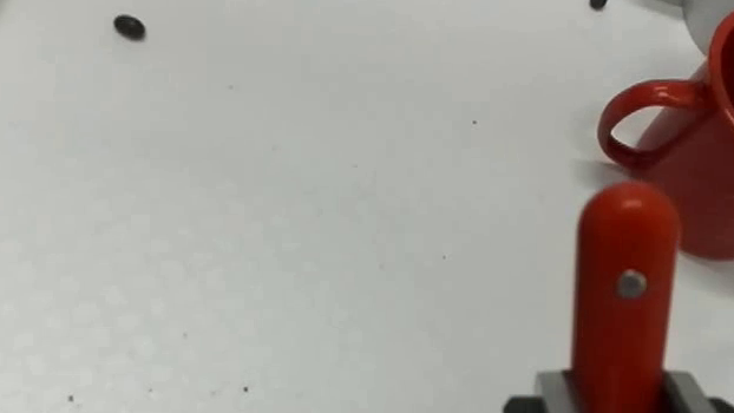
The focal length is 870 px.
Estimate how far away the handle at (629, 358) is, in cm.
16.3
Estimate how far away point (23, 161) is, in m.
0.333
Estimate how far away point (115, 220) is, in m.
0.335
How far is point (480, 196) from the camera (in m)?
0.385
